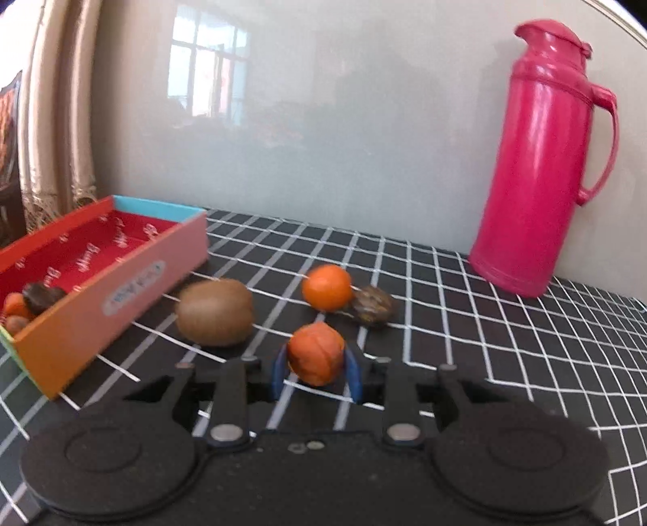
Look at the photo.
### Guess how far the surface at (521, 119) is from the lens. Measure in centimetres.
About 27.6cm

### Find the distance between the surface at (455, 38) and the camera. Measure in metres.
About 0.308m

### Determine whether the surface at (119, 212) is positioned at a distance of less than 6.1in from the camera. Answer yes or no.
No

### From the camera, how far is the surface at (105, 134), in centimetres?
About 51.5cm

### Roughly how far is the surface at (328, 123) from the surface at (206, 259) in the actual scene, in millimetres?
About 274mm

